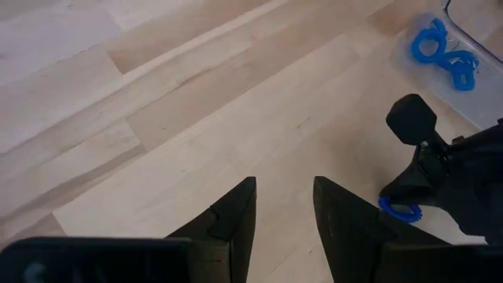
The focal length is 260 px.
The forward distance from the fingertips along the gripper's pointing direction to the blue keychain at pixel (458,61) is 12.7 in.
Pointing the fingers straight at the blue keychain at pixel (458,61) calls for a shift of 12.3 in to the right and 1.6 in up.
